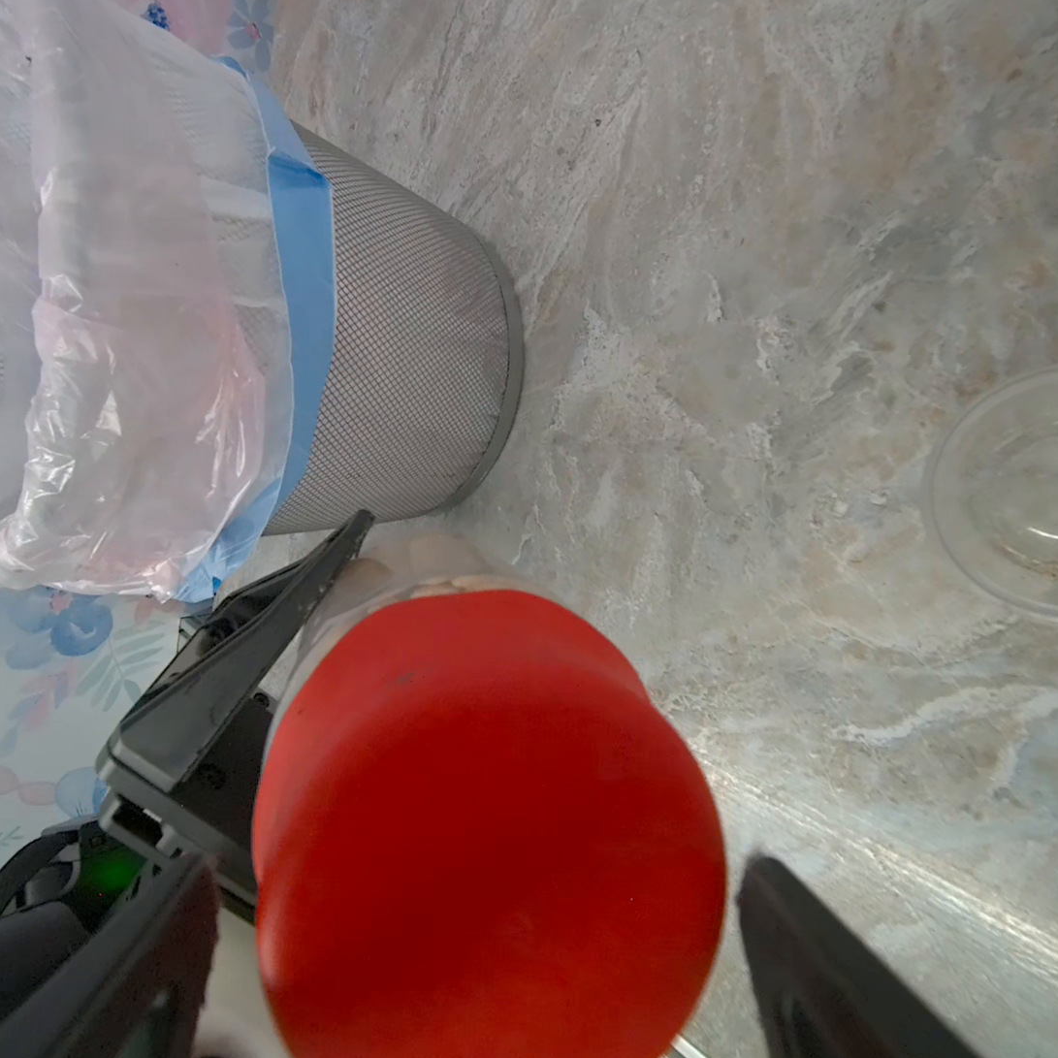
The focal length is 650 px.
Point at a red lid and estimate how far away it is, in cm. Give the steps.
Position in the image: (491, 863)
Edge pixels: (254, 845), (722, 845)
Size in the image = 722 - 254 = 468 px
Real size ≈ 6.2 cm
Depth = focal length * real size / size in the image = 650 * 6.2 / 468 = 8.6 cm
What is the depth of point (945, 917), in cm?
29.1
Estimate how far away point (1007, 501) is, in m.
0.276
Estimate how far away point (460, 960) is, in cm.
8.1
